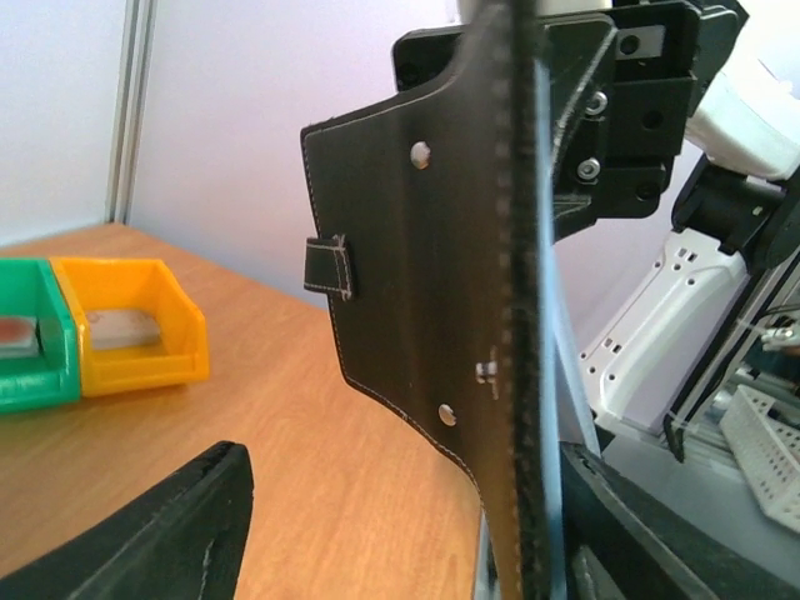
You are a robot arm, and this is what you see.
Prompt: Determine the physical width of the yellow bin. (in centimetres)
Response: 12

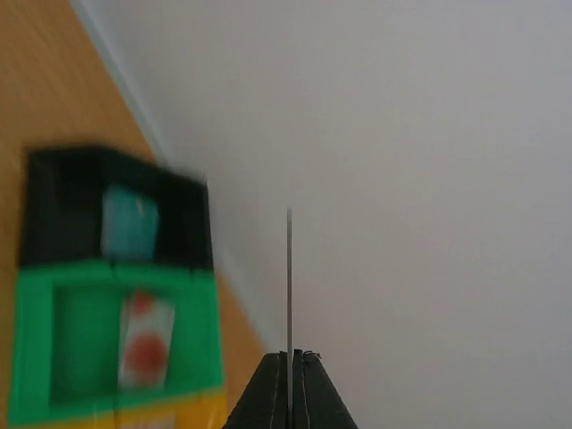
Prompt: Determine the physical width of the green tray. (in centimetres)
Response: 12

